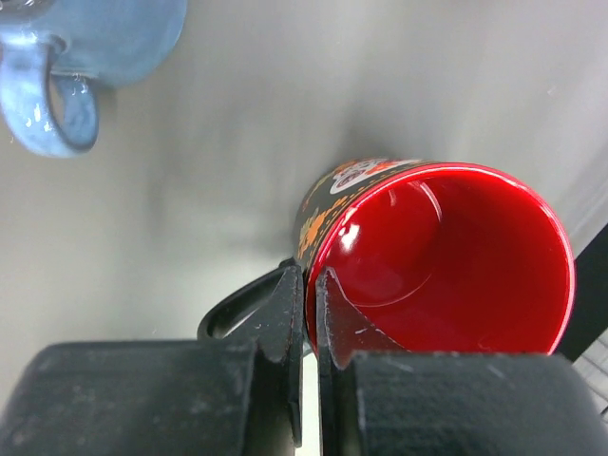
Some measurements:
What's nearer the camera in this picture, point 567,262 or point 439,124?
Point 567,262
What's the range from the camera to point 376,314?
0.219 meters
How much extra depth does point 416,126 have over point 228,32?
0.036 meters
I'd like the distance from the camera to point 205,245.
0.235 meters
please estimate depth for point 215,123
0.212 meters
Taking depth into account, what's the distance between point 215,123 and point 376,314?
0.145 meters
